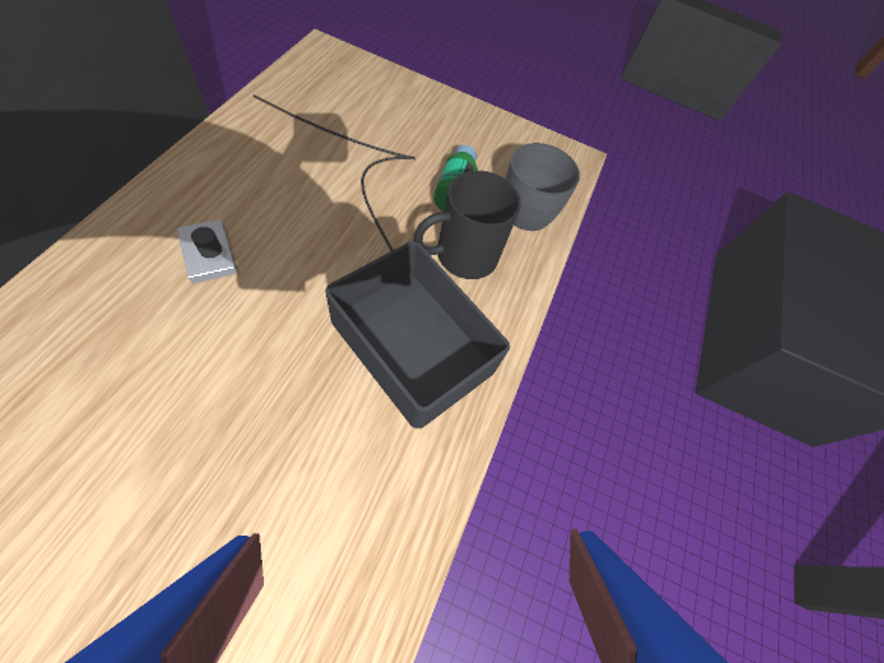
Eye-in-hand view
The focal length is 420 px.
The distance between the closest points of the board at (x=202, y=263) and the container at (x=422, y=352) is 114 mm.
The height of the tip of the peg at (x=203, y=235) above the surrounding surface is 23 mm.
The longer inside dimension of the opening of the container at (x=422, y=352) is 149 mm.
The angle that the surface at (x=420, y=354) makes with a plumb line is 90°.
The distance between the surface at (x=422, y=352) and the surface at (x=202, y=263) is 249 mm.
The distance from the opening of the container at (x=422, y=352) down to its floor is 53 mm.
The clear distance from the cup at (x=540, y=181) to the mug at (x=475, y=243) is 33 mm.
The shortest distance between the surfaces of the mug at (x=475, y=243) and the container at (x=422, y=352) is 6 mm.
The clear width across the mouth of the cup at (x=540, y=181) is 82 mm.
